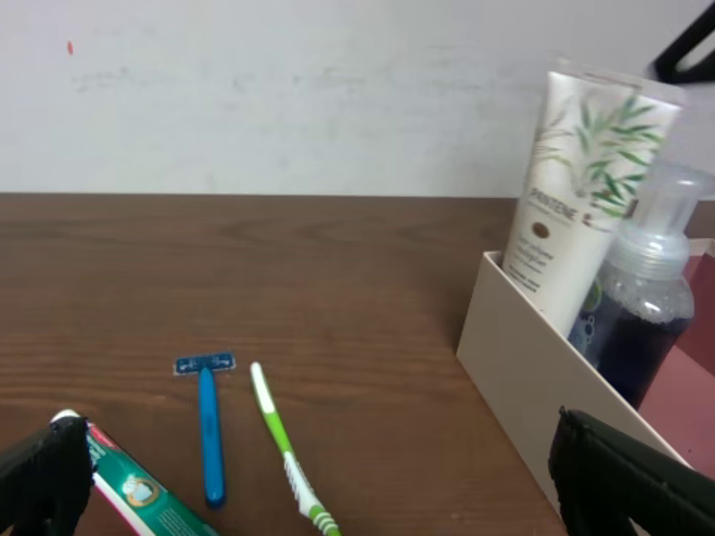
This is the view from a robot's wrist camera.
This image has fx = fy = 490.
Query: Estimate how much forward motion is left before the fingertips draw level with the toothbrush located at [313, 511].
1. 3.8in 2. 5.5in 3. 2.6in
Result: 1. 3.8in
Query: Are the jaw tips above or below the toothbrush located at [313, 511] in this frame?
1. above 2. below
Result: 1. above
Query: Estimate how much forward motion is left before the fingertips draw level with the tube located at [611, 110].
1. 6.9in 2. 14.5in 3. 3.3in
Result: 1. 6.9in
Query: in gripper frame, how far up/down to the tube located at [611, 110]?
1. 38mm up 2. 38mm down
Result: 1. 38mm up
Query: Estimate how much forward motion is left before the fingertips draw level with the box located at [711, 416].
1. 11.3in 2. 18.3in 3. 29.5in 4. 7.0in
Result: 4. 7.0in
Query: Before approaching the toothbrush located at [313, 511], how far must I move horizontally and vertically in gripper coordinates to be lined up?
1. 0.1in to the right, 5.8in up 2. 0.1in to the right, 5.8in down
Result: 2. 0.1in to the right, 5.8in down
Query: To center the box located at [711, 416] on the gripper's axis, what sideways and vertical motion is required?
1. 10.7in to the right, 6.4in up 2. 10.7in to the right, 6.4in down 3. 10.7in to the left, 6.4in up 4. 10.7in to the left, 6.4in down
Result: 2. 10.7in to the right, 6.4in down
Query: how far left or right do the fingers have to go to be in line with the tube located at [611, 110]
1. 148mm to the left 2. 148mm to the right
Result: 2. 148mm to the right
